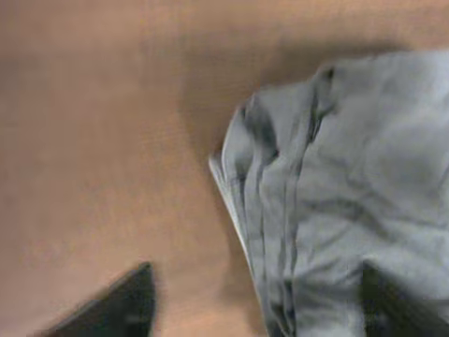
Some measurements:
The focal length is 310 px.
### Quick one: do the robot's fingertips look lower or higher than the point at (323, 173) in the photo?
lower

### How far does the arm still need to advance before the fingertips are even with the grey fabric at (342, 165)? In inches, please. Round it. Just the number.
8

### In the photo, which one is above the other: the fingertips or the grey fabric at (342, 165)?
the grey fabric at (342, 165)

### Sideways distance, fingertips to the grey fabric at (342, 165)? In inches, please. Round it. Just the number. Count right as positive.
3

